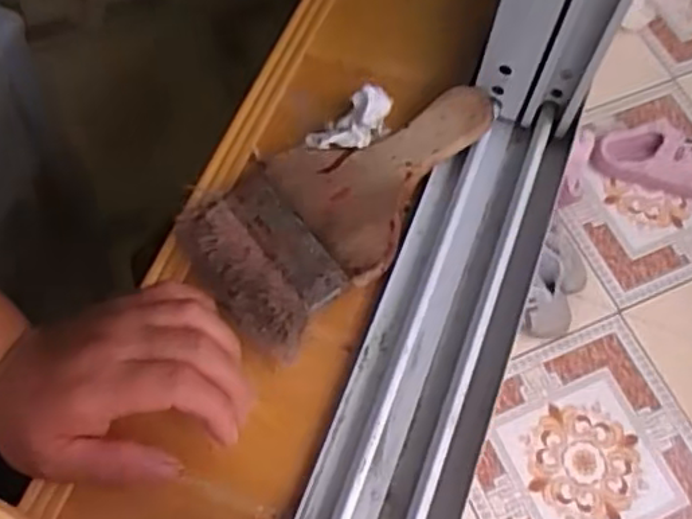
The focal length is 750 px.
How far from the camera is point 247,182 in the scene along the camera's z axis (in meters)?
0.427

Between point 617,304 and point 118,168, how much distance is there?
1.006 metres

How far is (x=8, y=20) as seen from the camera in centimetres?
103.8

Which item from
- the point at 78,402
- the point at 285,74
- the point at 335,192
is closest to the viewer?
the point at 78,402

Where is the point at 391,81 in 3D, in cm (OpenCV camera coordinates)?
(3.0, -11.6, 49.0)

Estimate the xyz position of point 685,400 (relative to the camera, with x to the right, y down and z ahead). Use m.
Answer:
(0.597, 0.247, 1.325)

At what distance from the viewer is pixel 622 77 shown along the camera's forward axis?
1592 mm

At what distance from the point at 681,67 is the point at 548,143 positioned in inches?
53.02

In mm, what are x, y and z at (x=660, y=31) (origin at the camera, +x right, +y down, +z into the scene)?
(681, -493, 1634)

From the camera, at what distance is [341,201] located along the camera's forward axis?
16.43 inches

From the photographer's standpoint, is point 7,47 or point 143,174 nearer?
point 7,47

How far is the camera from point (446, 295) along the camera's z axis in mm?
420

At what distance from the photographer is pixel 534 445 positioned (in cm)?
127.1

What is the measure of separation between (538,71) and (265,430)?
25.1 cm

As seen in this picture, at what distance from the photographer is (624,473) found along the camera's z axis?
125.6cm

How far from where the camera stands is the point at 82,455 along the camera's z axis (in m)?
0.342

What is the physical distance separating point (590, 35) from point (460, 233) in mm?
128

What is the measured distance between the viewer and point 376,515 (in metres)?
0.367

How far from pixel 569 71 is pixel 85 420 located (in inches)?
12.54

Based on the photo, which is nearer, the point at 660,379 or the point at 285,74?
the point at 285,74

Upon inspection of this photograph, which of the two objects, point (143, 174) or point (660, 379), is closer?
point (660, 379)

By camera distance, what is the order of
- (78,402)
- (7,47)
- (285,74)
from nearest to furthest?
(78,402) → (285,74) → (7,47)

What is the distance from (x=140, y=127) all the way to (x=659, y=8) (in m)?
1.137
